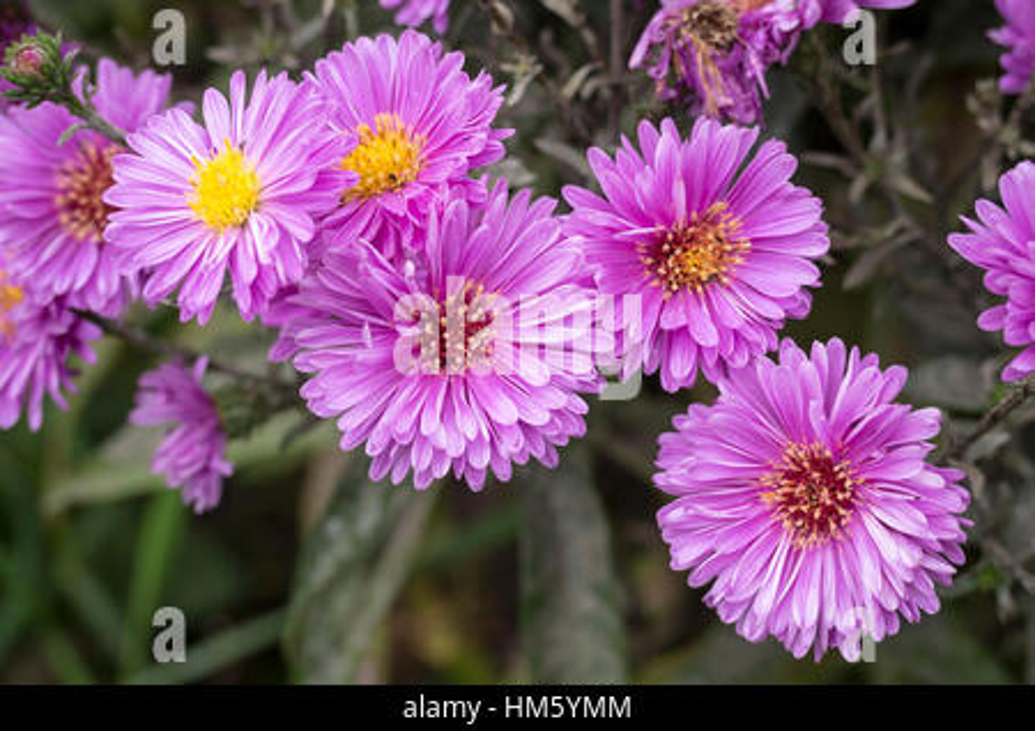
<question>Estimate the true distance between the green leaf near column 569, row 580 and the spot at pixel column 401, row 396. In cm, please.</question>
<answer>7.4 cm</answer>
<question>What's the depth to the faded purple flower near column 813, row 502 in cm?</question>
<answer>19.9 cm</answer>
<question>I want to know how far the yellow flower center near column 695, row 251 is from the camera. In cm, please.</question>
<answer>19.9 cm</answer>
<question>Give me the range from the camera to the plant stem near column 182, row 352. In cm, please.</question>
<answer>24.2 cm</answer>
<question>What's the camera depth reading for the green leaf near column 569, row 580 in cm?</question>
<answer>25.5 cm</answer>
<question>How far off is the yellow disc floret near column 226, row 189 from whoever took this picture in cm?</question>
<answer>19.3 cm</answer>
